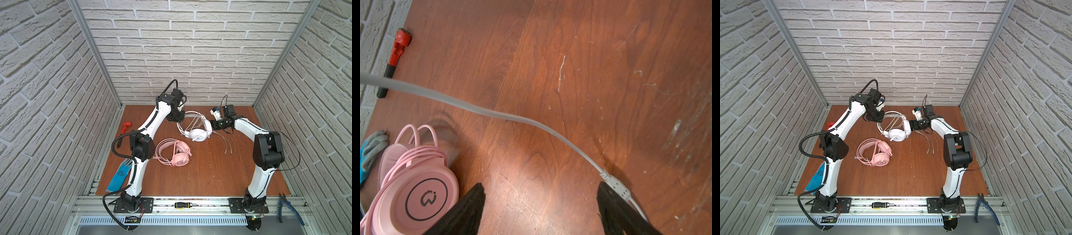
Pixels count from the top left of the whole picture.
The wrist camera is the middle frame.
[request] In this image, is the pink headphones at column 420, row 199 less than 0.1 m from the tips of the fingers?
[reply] no
